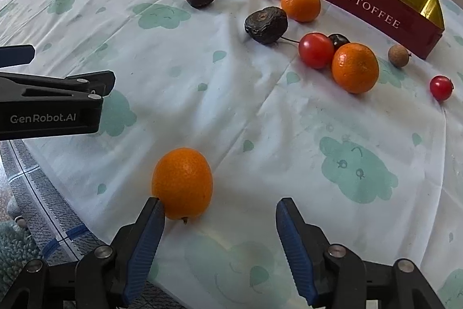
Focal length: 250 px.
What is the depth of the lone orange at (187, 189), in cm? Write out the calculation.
Real size ≈ 3.8 cm
Edges: (163, 155), (203, 213)
Apparent size = √((203 − 163)² + (213 − 155)²) = 70 px
Distance from the camera = focal length × real size ÷ apparent size = 250 × 3.8 ÷ 70 = 13.6 cm
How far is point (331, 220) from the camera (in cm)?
14.4
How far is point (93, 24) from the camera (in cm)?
23.5
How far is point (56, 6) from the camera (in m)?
0.265
